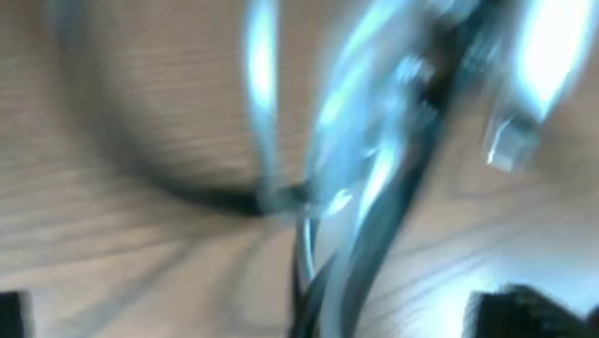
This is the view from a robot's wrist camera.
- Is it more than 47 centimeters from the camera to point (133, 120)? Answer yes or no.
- no
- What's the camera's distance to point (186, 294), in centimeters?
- approx. 30.7 centimeters
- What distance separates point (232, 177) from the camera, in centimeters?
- approx. 33.7 centimeters
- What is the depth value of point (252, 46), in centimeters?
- approx. 36.0 centimeters
